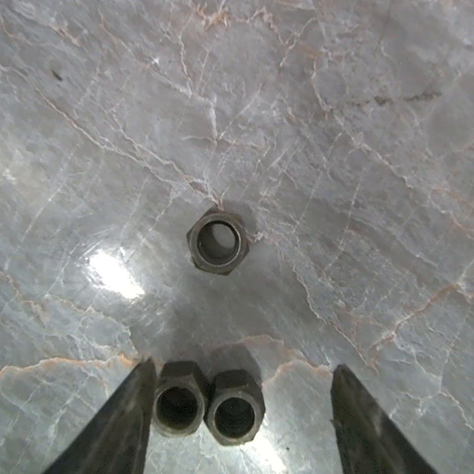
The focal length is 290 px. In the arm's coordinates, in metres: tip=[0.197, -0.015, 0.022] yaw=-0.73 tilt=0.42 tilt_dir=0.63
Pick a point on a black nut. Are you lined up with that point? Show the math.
Black nut: pixel (237, 403)
Where the gripper would land: (235, 344)
Error right in the image ~ 0.000 m
Error up in the image ~ -0.018 m
Image right, in the arm's axes = (cos(yaw), sin(yaw)) = (cos(-0.73), sin(-0.73)) = (0.745, -0.667)
Image up, in the arm's axes = (-sin(yaw), cos(yaw)) = (0.667, 0.745)
Move = error right * image right + error up * image up = 0.000 * (0.745, -0.667) + (-0.018) * (0.667, 0.745) = (-0.012, -0.013) m
Goal = tip + move = (0.197, -0.015) + (-0.012, -0.013) = (0.185, -0.028) m
Distance to move = sqrt((-0.012)**2 + (-0.013)**2) = 0.018 m
Lined up (within 0.02 m)? 0.018 < 0.02, so yes
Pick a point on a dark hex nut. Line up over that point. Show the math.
Dark hex nut: pixel (183, 389)
Where the gripper would land: (235, 344)
Error right in the image ~ -0.020 m
Error up in the image ~ -0.011 m
Image right, in the arm's axes = (cos(yaw), sin(yaw)) = (cos(-0.73), sin(-0.73)) = (0.745, -0.667)
Image up, in the arm's axes = (-sin(yaw), cos(yaw)) = (0.667, 0.745)
Move = error right * image right + error up * image up = -0.020 * (0.745, -0.667) + (-0.011) * (0.667, 0.745) = (-0.022, 0.005) m
Goal = tip + move = (0.197, -0.015) + (-0.022, 0.005) = (0.175, -0.010) m
Distance to move = sqrt((-0.022)**2 + 0.005**2) = 0.023 m
Lined up already (within 0.02 m)? 0.023 >= 0.02, so no
